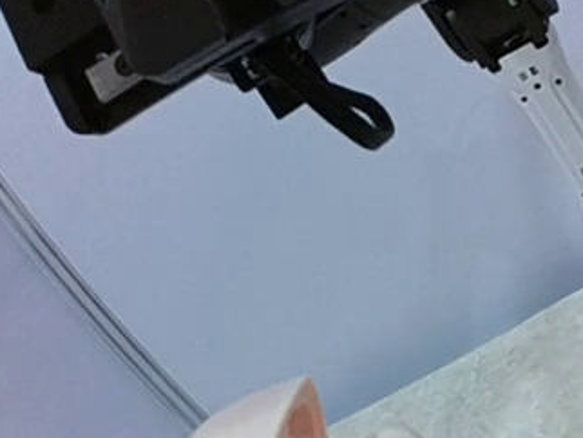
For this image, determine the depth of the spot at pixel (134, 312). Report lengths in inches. About 40.1 in.
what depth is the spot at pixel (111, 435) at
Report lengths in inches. About 35.6 in.
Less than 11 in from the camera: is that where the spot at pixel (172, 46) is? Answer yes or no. Yes.
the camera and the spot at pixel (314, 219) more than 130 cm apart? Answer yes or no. No.
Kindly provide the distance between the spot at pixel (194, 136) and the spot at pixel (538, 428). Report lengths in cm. About 59.5 cm.
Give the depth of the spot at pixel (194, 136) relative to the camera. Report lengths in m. About 0.873 m.
